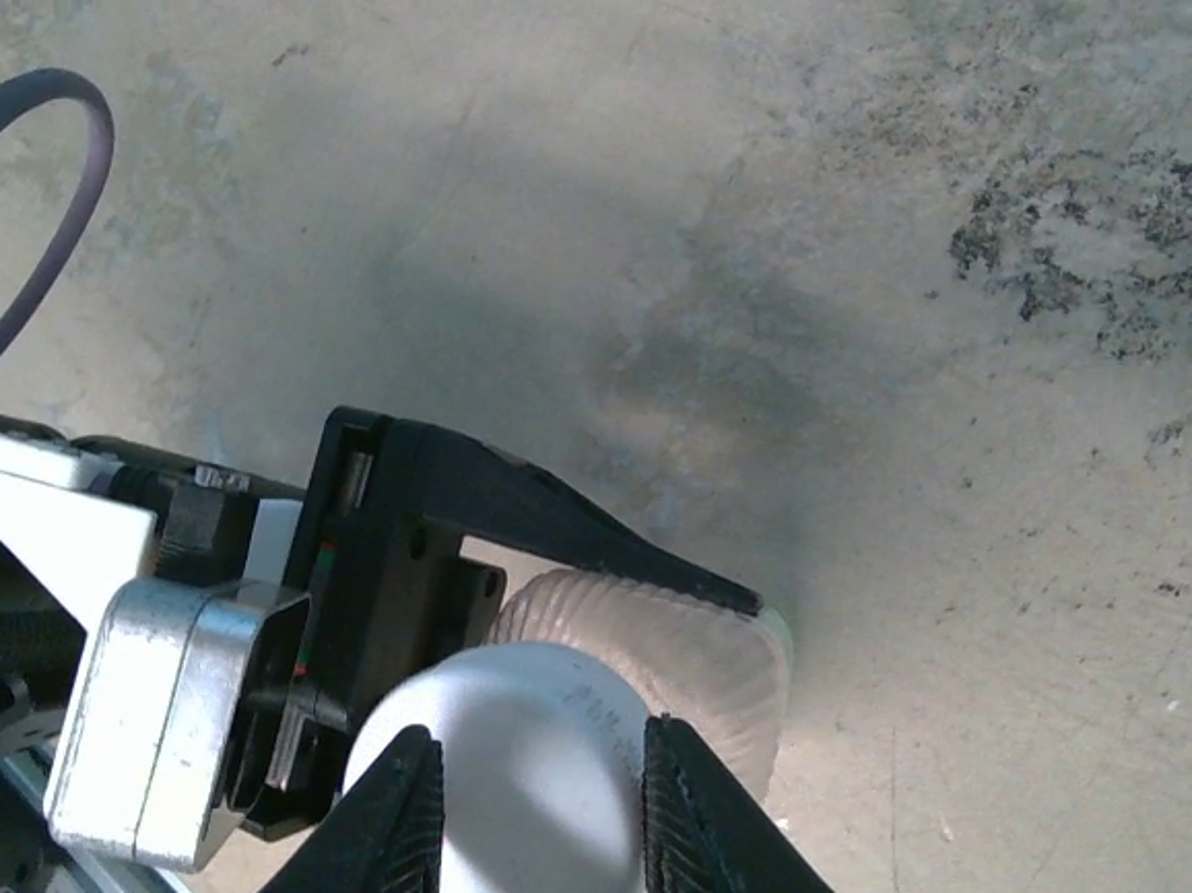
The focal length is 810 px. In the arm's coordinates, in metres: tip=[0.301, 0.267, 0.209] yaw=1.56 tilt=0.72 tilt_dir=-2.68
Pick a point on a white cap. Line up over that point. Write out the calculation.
White cap: pixel (539, 726)
Going straight down, the gripper lands at: (558, 759)
Gap right in the picture ≈ -0.003 m
Gap up in the picture ≈ 0.004 m
Picture right, in the arm's axes = (cos(yaw), sin(yaw)) = (cos(1.56), sin(1.56)) = (0.011, 1.000)
Picture up, in the arm's axes = (-sin(yaw), cos(yaw)) = (-1.000, 0.011)
Move = gap right × picture right + gap up × picture up = -0.003 × (0.011, 1.000) + 0.004 × (-1.000, 0.011) = (-0.004, -0.003) m
Target = tip + move = (0.301, 0.267) + (-0.004, -0.003) = (0.297, 0.264) m
Length of the move = √((-0.004)² + (-0.003)²) = 0.005 m
Lined up already (within 0.02 m)? 0.005 < 0.02, so yes
